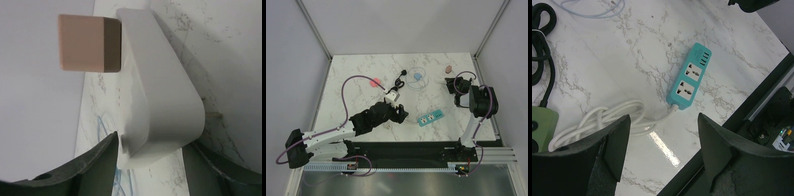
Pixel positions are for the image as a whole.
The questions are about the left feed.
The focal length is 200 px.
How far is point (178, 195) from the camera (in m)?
0.170
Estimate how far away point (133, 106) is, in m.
0.125
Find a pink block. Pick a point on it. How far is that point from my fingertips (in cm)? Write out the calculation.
Where the fingertips would meet: pixel (150, 137), depth ≈ 14.9 cm
Pink block: pixel (87, 42), depth ≈ 14.3 cm
Ahead = object depth - fingertip depth = 14.3 - 14.9 = -0.6 cm
Right of the fingertips ≈ -4.5 cm
Down from the fingertips ≈ -6.9 cm
Total distance = √(ahead² + right² + down²) = √((-0.6)² + (-4.5)² + (-6.9)²) = 8.3 cm
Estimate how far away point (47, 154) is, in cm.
70.6
